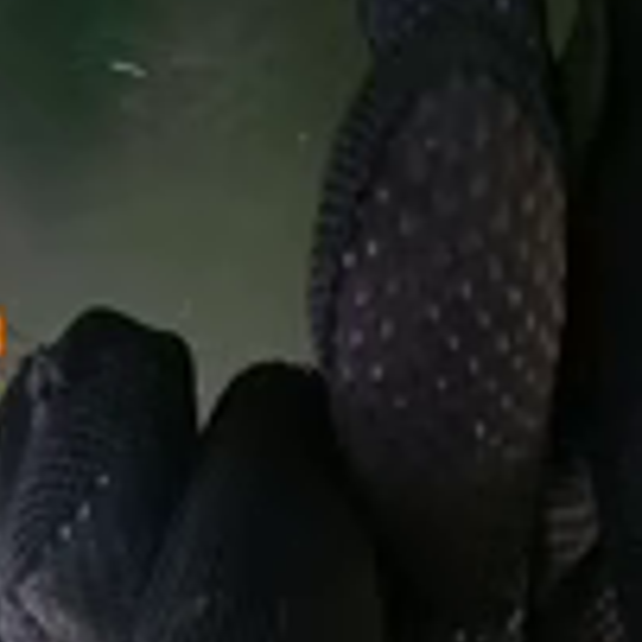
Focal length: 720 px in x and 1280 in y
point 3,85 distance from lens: 95 millimetres
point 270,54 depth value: 102 millimetres
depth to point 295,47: 103 millimetres
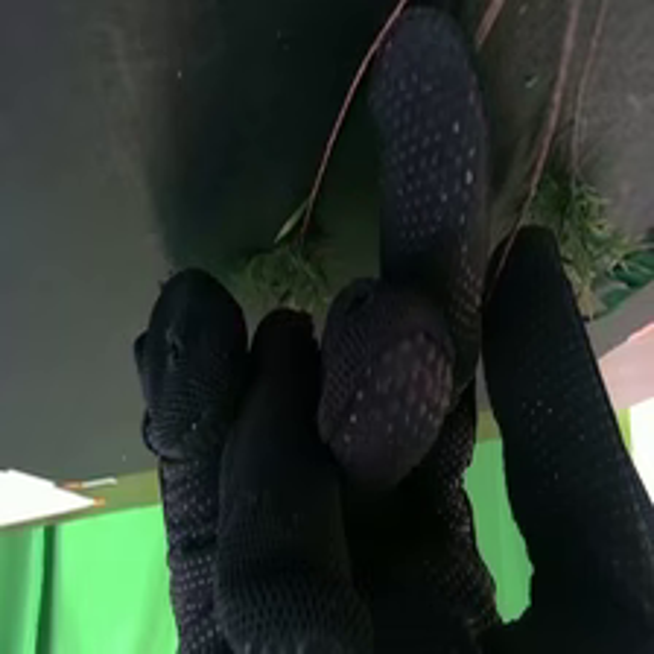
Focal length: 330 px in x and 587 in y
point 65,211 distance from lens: 95 millimetres
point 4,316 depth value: 121 millimetres
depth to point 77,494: 288 millimetres
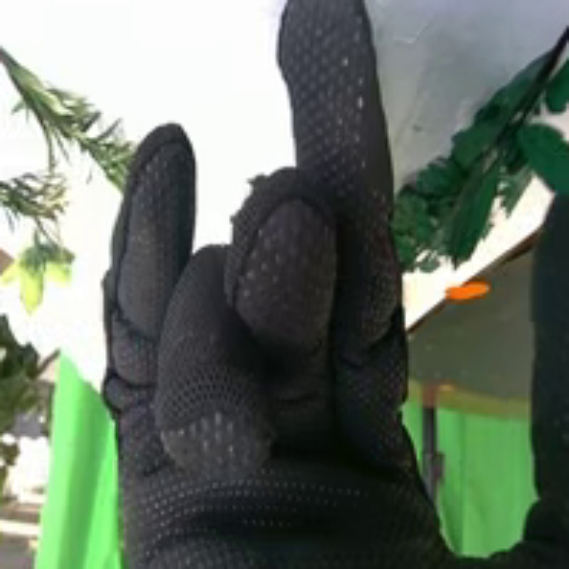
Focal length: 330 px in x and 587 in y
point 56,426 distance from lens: 1201 millimetres
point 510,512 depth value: 1254 millimetres
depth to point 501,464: 1286 millimetres
